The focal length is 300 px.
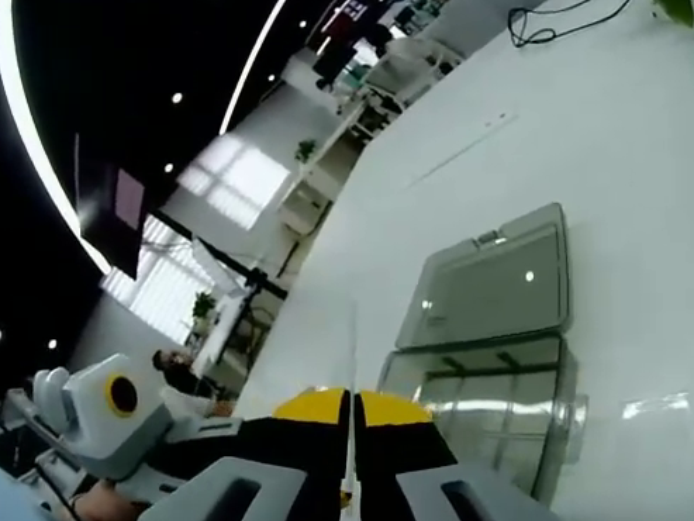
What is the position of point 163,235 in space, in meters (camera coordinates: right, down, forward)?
(-2.995, -0.394, 4.207)

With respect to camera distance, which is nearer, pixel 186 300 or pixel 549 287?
pixel 549 287

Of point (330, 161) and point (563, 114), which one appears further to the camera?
point (330, 161)

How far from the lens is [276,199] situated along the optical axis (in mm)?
5108

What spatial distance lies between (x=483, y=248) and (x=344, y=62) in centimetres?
372.0

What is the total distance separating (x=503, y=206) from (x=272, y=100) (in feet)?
20.527

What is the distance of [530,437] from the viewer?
0.144 meters

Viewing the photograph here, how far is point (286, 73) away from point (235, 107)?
1202 millimetres

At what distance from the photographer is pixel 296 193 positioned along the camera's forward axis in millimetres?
4850

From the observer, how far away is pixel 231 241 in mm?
4664

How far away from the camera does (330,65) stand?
3.144 meters

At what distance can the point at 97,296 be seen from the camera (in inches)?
140.58

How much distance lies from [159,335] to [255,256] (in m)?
2.078

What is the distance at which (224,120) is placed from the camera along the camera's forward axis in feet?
15.978

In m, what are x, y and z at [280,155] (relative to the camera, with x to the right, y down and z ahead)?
(-1.249, -1.969, 5.264)

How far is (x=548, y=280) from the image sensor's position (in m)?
0.178

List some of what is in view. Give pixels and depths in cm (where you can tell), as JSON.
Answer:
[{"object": "divider", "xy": [351, 337]}, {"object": "box", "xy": [499, 399], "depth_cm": 18.4}]

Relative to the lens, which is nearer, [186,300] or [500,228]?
[500,228]
